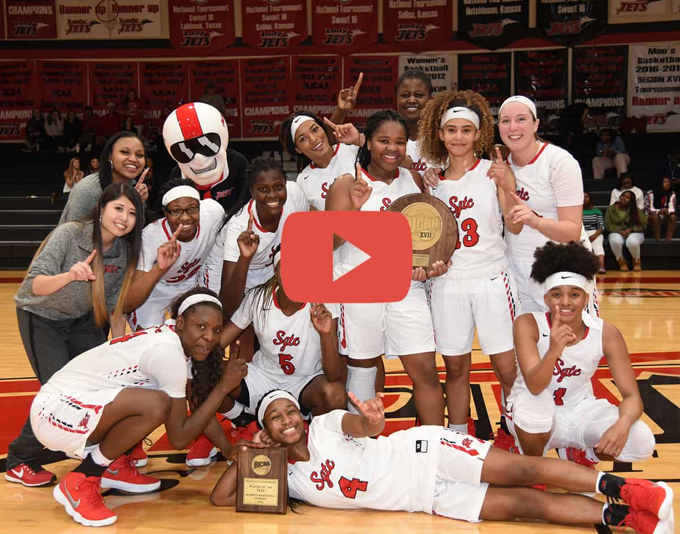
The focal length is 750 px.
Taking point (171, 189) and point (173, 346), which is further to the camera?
point (171, 189)

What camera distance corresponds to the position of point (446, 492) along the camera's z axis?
350 cm

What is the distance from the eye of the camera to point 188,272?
15.4 ft

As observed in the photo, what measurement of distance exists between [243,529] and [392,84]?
13.4 m

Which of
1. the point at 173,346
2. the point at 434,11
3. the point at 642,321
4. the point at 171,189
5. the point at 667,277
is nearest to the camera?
the point at 173,346

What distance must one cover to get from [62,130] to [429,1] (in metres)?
8.21

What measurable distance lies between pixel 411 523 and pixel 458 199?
1.73m

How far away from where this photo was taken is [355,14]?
15.8 meters

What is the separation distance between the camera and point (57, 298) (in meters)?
4.02

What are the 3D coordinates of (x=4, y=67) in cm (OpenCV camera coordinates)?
(-733, -435, 1631)

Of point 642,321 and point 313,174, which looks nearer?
point 313,174

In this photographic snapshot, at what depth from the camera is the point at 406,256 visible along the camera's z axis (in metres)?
4.05

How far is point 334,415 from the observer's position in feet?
12.3

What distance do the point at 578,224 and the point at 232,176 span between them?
217 cm

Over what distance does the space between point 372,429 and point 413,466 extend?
271 millimetres

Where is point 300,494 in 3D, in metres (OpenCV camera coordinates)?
(-0.20, 1.12, 3.68)

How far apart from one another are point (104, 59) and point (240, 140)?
3434mm

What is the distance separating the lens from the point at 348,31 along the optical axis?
623 inches

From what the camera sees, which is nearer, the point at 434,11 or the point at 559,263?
the point at 559,263

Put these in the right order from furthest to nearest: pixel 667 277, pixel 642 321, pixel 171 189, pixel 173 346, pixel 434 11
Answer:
pixel 434 11, pixel 667 277, pixel 642 321, pixel 171 189, pixel 173 346

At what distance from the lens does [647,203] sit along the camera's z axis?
1241 cm

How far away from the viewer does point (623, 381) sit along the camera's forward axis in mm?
3762

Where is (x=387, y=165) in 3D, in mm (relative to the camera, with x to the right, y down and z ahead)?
(266, -566, 4160)
